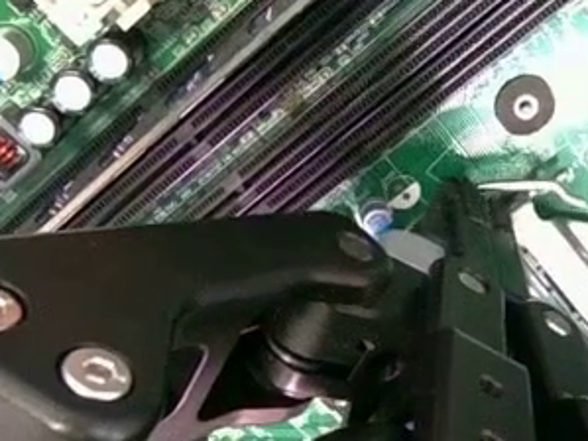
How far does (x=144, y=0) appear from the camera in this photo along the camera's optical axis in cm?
12.6

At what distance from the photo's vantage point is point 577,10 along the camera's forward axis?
0.144m

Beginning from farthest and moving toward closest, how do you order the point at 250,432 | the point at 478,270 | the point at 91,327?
the point at 250,432, the point at 478,270, the point at 91,327

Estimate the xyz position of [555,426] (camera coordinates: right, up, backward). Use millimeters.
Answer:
(34, -27, -98)

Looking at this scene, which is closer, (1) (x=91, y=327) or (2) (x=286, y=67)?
(1) (x=91, y=327)

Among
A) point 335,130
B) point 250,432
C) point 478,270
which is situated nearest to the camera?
point 478,270

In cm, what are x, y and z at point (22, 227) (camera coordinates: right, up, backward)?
(-5.1, -0.2, -15.4)

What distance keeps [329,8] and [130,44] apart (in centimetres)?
3.5

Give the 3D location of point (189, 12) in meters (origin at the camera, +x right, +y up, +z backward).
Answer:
(-0.018, 0.037, -0.146)

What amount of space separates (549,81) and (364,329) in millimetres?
69

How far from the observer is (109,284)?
8.8 cm

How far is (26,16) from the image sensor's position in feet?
0.482

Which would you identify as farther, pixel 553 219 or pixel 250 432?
pixel 250 432

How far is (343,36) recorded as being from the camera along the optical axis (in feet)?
0.470

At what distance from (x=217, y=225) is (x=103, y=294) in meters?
0.025

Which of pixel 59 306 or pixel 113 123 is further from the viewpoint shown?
pixel 113 123

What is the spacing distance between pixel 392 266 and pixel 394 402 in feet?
0.087

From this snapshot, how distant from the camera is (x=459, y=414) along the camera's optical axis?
84mm

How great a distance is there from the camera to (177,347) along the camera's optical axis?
95 millimetres

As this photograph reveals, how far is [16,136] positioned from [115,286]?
69mm

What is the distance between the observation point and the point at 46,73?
15.1 centimetres

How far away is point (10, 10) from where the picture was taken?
0.147 meters

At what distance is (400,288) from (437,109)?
4.6 centimetres
